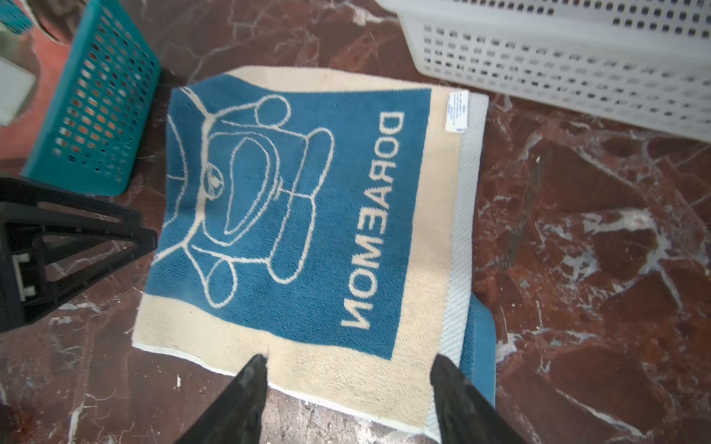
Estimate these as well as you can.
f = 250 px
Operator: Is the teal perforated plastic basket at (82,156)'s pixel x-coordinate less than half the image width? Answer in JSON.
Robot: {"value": "yes"}
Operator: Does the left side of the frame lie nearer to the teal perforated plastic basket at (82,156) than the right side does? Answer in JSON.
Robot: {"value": "yes"}
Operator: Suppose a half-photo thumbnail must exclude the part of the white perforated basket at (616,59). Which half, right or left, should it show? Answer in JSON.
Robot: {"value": "left"}
